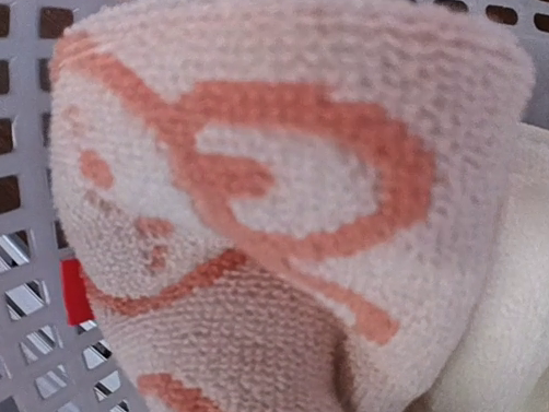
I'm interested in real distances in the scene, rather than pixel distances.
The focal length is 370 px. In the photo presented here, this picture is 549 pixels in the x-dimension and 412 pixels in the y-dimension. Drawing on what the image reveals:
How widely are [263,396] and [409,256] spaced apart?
0.094 feet

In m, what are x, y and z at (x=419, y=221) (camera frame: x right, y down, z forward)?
(0.018, 0.002, 0.044)

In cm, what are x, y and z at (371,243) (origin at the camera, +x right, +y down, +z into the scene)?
(1.2, 0.5, 4.5)

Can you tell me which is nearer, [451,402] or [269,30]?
[269,30]

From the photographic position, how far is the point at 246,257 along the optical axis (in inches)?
2.12

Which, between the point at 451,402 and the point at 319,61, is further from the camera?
the point at 451,402

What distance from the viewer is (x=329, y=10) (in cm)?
3.7

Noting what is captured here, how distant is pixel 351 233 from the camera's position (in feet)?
0.149

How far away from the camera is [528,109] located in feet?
0.314

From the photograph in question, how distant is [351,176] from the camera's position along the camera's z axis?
0.139 ft

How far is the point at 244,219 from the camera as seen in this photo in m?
0.048

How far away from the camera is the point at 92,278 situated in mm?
57

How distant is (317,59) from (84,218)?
0.042 meters

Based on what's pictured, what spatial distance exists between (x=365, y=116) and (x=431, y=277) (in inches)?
0.94

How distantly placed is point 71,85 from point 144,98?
0.013 meters

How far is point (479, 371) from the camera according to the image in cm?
6.0

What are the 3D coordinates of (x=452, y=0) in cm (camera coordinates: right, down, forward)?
(5.5, -6.3, 9.3)

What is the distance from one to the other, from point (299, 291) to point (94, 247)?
0.109ft

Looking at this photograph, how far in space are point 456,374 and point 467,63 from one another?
0.186 ft

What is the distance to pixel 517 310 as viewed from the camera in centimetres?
5.8

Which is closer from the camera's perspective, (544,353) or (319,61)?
(319,61)
